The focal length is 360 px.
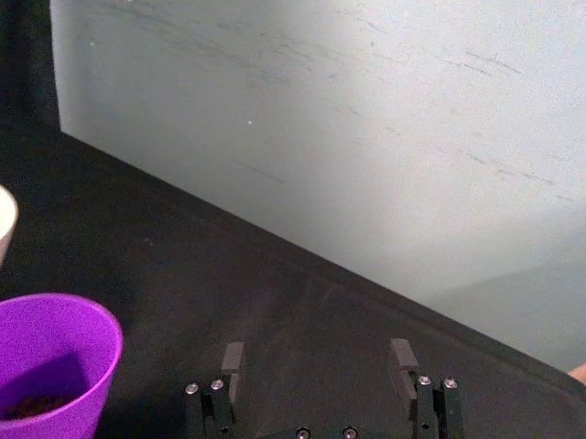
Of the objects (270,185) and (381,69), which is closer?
(381,69)

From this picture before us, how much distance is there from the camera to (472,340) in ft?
1.231

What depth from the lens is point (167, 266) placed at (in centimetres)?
33.9

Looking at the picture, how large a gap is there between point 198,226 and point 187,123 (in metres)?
0.440

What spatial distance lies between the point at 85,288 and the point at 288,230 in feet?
1.705

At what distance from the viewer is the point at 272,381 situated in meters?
0.269

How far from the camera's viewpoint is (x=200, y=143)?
30.61 inches

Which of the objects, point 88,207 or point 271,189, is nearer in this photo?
point 88,207

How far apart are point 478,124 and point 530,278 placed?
0.983ft

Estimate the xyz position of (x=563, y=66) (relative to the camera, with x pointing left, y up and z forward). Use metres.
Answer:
(-0.403, 0.229, 0.531)

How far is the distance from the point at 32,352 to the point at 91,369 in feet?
0.092

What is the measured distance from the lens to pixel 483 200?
2.073 ft

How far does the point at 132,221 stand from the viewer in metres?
0.379

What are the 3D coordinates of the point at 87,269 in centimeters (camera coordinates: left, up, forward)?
(17.6, -4.2, 30.8)

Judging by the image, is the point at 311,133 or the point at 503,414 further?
the point at 311,133

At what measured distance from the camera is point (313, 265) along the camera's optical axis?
1.352ft

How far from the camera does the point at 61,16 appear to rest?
78.2 cm
